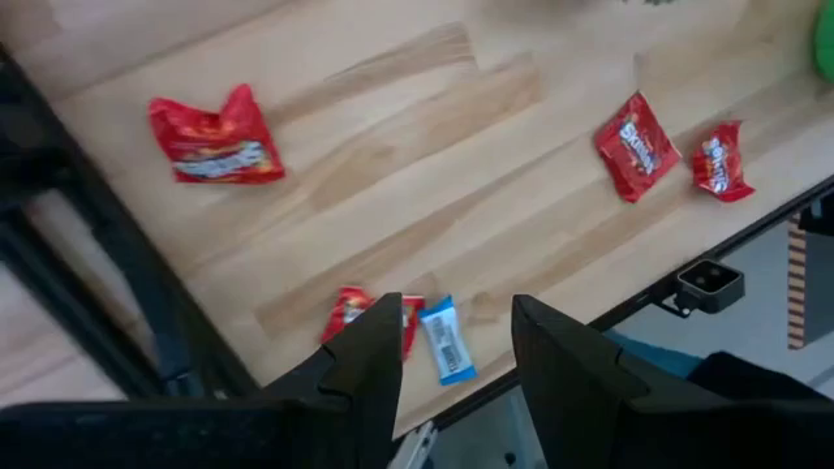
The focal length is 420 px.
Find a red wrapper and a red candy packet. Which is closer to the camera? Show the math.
Red wrapper: pixel (717, 160), depth ~ 41.0 cm
Red candy packet: pixel (355, 301), depth ~ 34.7 cm
Compare the depths: 34.7 < 41.0
Answer: red candy packet
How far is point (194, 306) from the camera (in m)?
0.317
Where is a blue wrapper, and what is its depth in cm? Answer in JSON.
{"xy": [438, 318], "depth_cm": 37.0}
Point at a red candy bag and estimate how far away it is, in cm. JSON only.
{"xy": [218, 147], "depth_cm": 27.6}
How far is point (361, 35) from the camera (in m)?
0.306
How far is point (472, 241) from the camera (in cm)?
37.6
